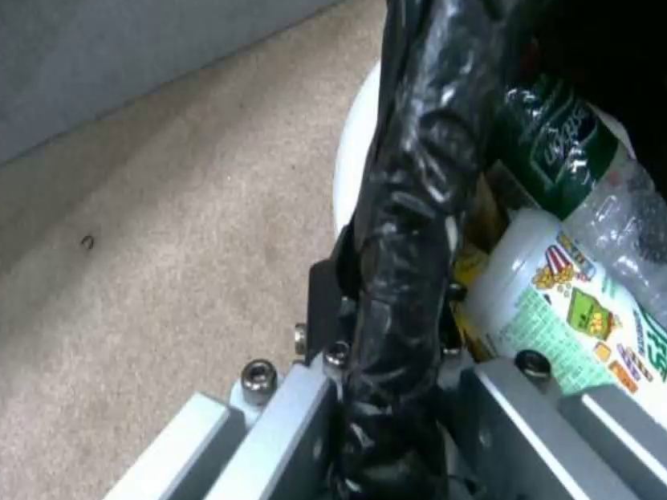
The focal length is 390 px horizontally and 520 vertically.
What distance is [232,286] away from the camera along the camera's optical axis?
40.7 centimetres

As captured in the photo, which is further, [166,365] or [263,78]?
[263,78]

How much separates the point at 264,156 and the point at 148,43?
161mm

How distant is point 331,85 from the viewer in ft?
1.64

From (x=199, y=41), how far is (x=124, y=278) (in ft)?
0.74

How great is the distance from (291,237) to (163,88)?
248 millimetres

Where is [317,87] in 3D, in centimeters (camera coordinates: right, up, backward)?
(-2.1, 15.4, -50.0)

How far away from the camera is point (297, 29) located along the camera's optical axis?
527 mm

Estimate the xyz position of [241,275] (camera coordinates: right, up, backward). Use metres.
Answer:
(-0.098, -0.021, -0.411)

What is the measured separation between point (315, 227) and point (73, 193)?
300 mm

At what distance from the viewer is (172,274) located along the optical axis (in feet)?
1.36

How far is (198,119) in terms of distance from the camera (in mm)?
486

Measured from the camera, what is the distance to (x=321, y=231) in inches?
16.69

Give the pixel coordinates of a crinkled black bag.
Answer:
[403,206]

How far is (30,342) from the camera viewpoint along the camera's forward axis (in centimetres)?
39.1

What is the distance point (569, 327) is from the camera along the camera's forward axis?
164mm

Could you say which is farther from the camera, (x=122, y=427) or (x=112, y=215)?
(x=112, y=215)
